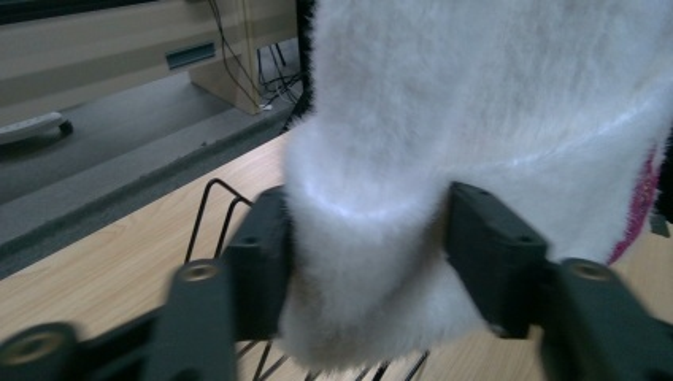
Operator: When you look at this photo, can you tell me which of the two, the point at [88, 110] or the point at [400, 348], is positioned farther away from the camera that took it?
Robot: point at [88, 110]
Operator: What's the distance from my viewpoint to the point at [242, 56] (meters)?
Robot: 1.57
Operator: How far into the scene is the point at [289, 27], counting from the camera (meters)?
Robot: 1.70
Operator: In terms of distance from the camera, does the point at [91, 243] exceed the point at [83, 142]? Answer yes or no.
Robot: No
